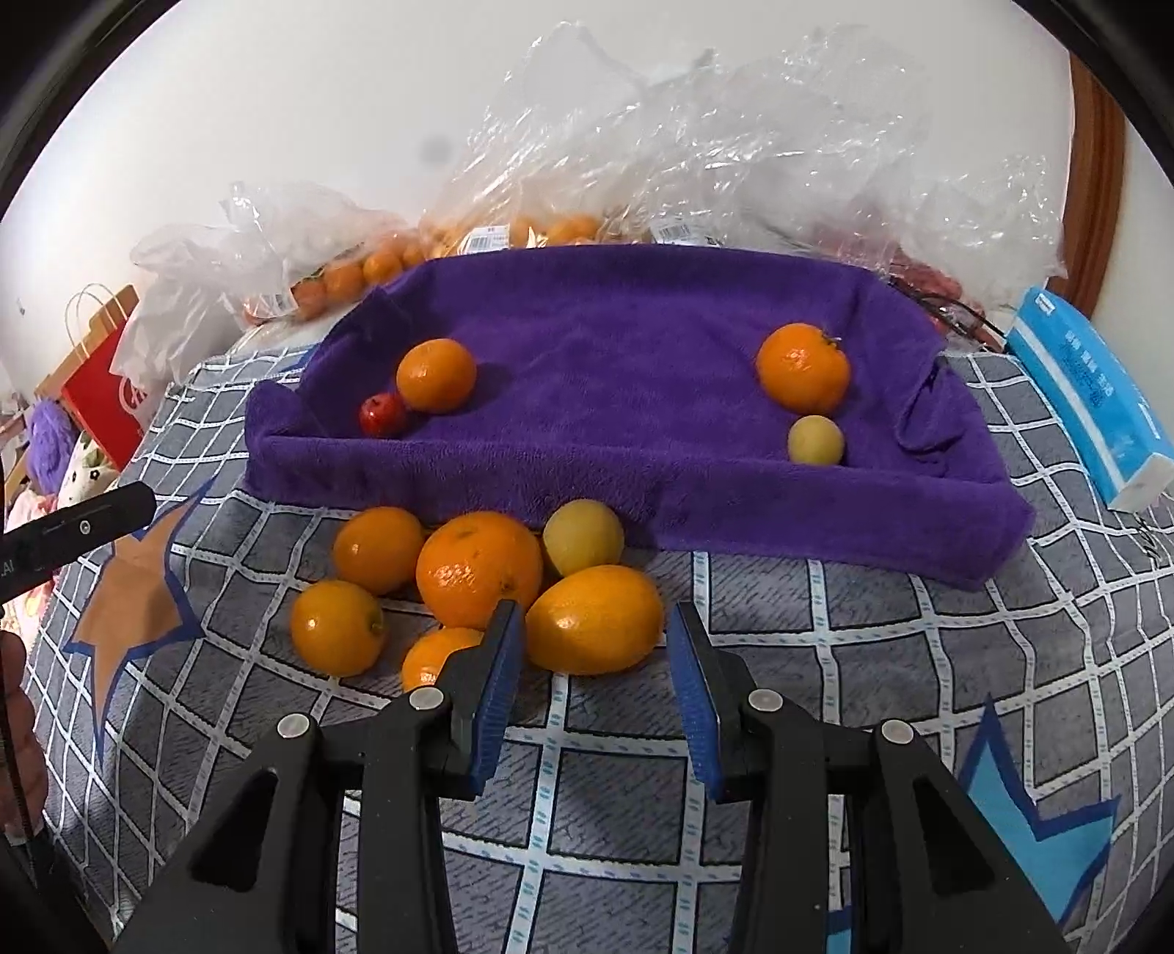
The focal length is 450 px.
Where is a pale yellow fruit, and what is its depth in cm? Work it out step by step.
Location: (582, 535)
Endpoints: (544, 545), (621, 525)
Apparent span = √((621 - 544)² + (545 - 525)²) = 80 px
Physical span ≈ 2.6 cm
Distance from the camera = focal length × physical span / apparent span = 450 × 2.6 / 80 = 14.6 cm
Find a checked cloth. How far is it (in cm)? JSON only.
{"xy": [843, 660], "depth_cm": 12.5}
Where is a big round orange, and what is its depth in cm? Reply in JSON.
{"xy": [479, 569], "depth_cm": 13.1}
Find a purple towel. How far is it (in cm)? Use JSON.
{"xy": [624, 344], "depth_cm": 24.6}
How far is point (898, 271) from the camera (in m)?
0.258
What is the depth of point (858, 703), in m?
0.114
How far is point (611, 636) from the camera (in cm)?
12.0
